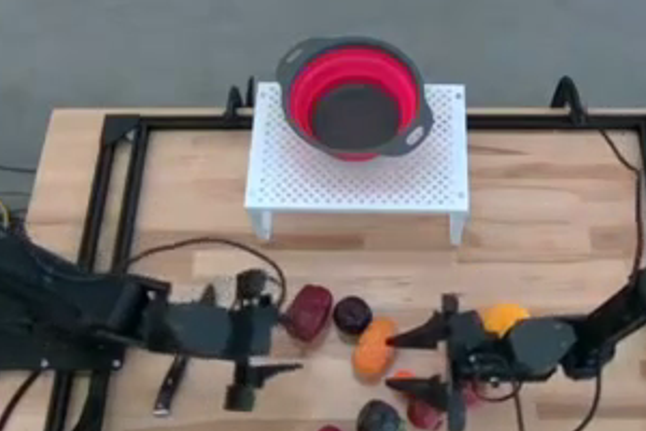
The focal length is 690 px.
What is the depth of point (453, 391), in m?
0.824
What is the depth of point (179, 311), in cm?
75.3
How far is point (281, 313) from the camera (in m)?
0.920
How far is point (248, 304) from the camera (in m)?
0.830
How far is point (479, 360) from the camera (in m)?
0.809
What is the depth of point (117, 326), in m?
0.779
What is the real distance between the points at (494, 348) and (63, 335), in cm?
56.3
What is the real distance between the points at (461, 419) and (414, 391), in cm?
7.9
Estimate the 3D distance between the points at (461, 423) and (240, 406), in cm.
27.2
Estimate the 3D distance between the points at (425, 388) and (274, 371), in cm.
20.0
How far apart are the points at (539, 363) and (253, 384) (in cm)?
35.1
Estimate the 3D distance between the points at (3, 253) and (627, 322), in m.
0.670
